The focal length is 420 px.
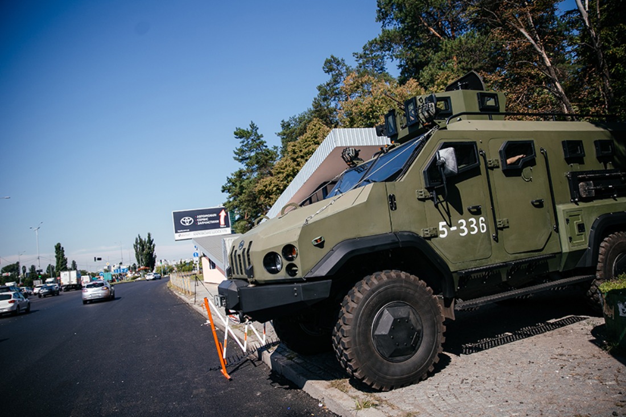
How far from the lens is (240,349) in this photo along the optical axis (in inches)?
298

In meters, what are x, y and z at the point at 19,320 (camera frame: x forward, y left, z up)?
(19.62, 13.78, -5.23)

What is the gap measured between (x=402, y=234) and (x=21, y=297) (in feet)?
88.6

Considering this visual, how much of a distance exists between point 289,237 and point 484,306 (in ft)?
17.2

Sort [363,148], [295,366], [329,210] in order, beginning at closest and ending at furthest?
[329,210]
[295,366]
[363,148]

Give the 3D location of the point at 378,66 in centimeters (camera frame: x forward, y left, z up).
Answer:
(4309, -677, 1459)

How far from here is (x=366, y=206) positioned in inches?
165

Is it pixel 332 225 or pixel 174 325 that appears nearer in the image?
pixel 332 225

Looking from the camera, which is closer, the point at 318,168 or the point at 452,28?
the point at 318,168

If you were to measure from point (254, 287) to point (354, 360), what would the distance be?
1.18m

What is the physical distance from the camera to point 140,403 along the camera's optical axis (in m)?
5.14

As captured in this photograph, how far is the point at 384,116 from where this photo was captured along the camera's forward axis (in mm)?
6625

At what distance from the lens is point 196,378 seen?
6039 mm

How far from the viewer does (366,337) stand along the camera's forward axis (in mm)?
3975

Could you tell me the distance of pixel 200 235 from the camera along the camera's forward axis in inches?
1917

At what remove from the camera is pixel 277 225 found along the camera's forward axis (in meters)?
4.81

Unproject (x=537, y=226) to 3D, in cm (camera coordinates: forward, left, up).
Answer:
(511, -274, -22)

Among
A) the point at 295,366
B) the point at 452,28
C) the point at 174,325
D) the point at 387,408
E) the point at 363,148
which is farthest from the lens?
the point at 452,28

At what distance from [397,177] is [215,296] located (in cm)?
260

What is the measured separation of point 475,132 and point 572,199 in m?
1.68

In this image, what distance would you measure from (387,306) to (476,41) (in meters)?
21.7

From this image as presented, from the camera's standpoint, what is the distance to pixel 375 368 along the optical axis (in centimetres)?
396
